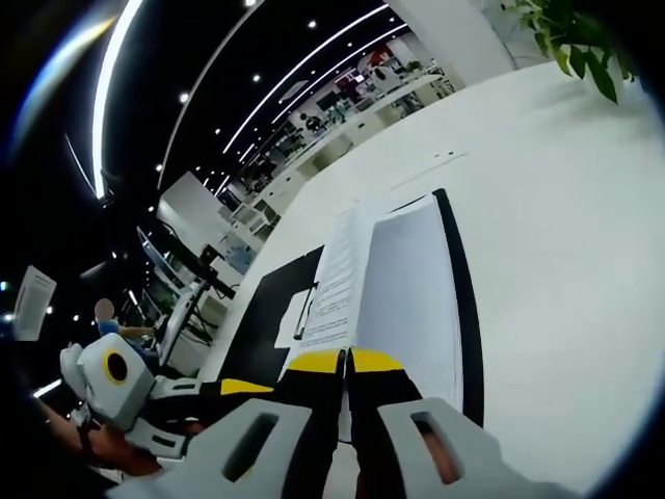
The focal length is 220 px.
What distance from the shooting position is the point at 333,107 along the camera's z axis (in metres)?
4.849

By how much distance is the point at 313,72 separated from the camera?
4494 millimetres

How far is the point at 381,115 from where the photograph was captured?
6.726ft

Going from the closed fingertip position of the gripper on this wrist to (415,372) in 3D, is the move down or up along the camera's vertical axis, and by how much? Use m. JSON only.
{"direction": "down", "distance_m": 0.029}

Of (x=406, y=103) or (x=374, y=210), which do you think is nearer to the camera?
(x=374, y=210)

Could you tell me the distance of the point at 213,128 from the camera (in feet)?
11.870

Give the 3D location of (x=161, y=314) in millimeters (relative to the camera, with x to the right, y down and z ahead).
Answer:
(-1200, 403, 1070)

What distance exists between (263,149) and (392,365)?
6.039m

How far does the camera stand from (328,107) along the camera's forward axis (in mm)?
4856

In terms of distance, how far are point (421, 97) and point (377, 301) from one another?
4.969 m

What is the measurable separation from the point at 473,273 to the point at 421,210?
13.2 cm

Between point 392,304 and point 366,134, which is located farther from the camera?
point 366,134

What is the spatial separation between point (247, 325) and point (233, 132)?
5.808m

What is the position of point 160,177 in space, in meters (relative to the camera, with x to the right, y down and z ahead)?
(-3.473, -1.489, 2.982)

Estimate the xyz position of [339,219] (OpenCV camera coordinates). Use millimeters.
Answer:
(-3, -74, 469)

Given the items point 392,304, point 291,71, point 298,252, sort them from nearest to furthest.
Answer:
point 392,304 < point 298,252 < point 291,71

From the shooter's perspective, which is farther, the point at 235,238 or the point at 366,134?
the point at 235,238

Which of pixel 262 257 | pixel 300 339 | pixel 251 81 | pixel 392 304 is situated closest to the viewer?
pixel 392 304

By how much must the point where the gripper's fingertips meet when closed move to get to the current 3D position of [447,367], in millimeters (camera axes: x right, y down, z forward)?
(73, 20, 5)

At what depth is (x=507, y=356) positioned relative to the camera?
0.111 m

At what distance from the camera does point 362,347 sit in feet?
0.649

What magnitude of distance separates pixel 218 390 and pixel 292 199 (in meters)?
2.721

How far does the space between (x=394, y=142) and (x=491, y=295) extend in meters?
0.611

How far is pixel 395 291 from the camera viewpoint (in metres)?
0.220

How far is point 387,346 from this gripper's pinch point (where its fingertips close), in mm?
69

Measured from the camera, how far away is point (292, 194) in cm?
266.3

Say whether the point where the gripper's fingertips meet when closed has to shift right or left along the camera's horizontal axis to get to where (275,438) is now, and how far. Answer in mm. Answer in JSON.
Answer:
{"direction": "left", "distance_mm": 21}
